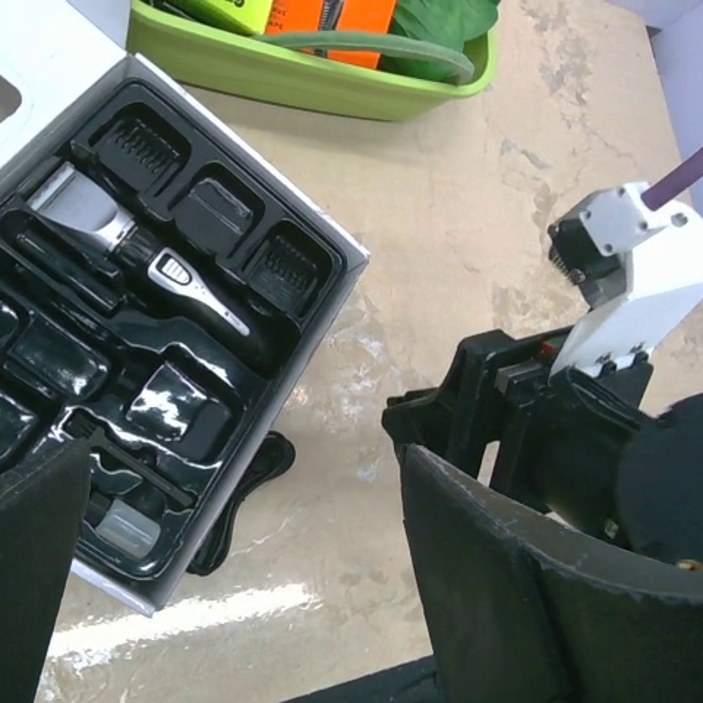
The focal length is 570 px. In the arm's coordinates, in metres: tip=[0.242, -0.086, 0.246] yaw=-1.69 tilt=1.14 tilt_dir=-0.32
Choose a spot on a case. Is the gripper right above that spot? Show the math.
Case: pixel (32, 322)
Spot straight below the gripper: (120, 480)
Error right in the image ~ -0.053 m
Error up in the image ~ 0.093 m
Image right, in the arm's axes = (cos(yaw), sin(yaw)) = (cos(-1.69), sin(-1.69)) = (-0.119, -0.993)
Image up, in the arm's axes = (-sin(yaw), cos(yaw)) = (0.993, -0.119)
Move = error right * image right + error up * image up = -0.053 * (-0.119, -0.993) + 0.093 * (0.993, -0.119) = (0.099, 0.042) m
Target = tip + move = (0.242, -0.086) + (0.099, 0.042) = (0.341, -0.044) m
Length of the move = sqrt(0.099**2 + 0.042**2) = 0.108 m
Lined up (within 0.02 m)? 0.108 >= 0.02, so no
